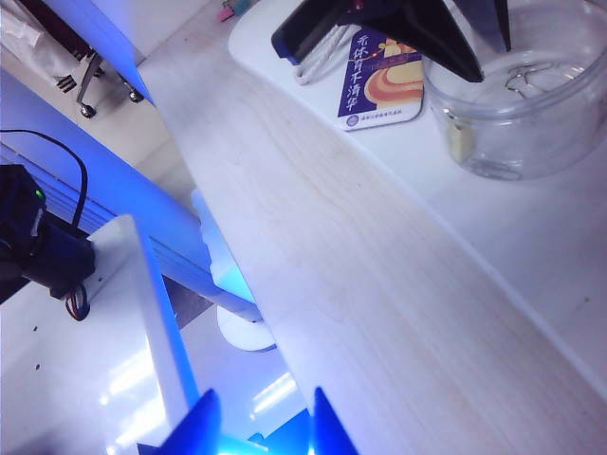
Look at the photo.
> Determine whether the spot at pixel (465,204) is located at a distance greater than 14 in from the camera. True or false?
false
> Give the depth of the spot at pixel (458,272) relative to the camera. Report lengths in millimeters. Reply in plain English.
The range from the camera to the spot at pixel (458,272) is 314 mm.
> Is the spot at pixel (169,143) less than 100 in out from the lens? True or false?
true
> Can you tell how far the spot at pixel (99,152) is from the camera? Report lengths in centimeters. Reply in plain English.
The spot at pixel (99,152) has a depth from the camera of 79.9 cm.
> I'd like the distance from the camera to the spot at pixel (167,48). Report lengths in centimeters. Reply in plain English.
The estimated depth of the spot at pixel (167,48) from the camera is 69.3 cm.
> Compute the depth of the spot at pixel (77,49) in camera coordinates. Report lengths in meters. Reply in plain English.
The z-distance from the camera to the spot at pixel (77,49) is 2.344 m.
